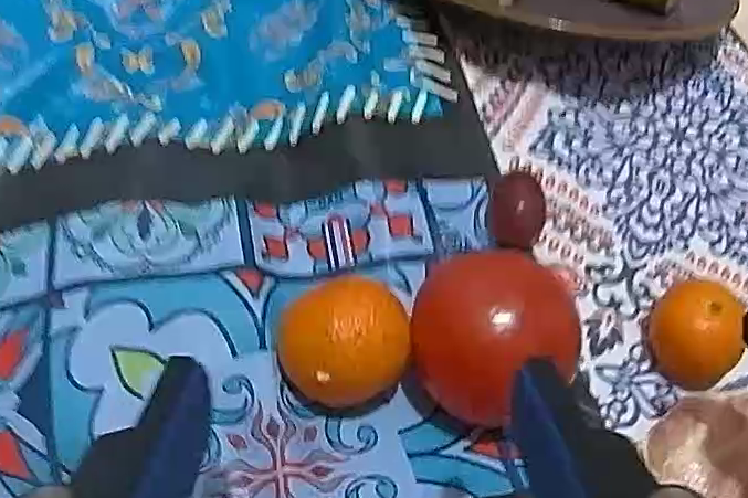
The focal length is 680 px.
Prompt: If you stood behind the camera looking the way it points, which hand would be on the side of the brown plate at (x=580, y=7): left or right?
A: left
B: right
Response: B

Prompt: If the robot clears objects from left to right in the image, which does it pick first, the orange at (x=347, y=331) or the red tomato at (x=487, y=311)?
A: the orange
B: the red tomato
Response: A

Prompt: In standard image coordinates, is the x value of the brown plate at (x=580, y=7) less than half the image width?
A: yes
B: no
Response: B

